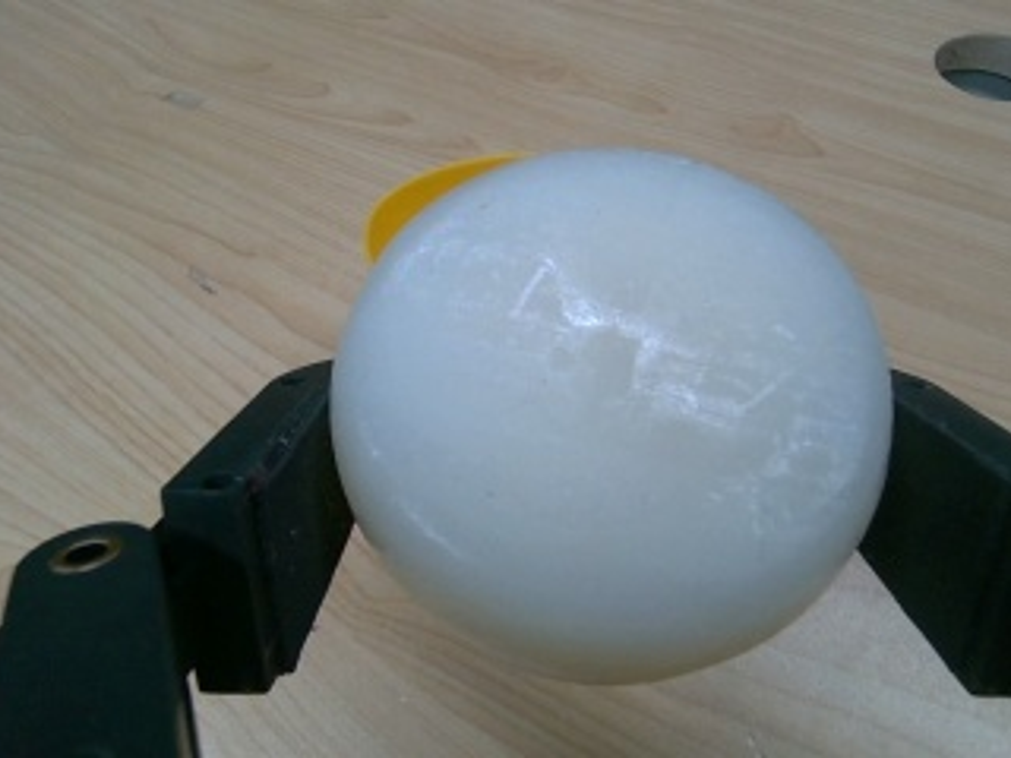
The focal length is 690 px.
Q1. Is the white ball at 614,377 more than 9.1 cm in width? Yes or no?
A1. No

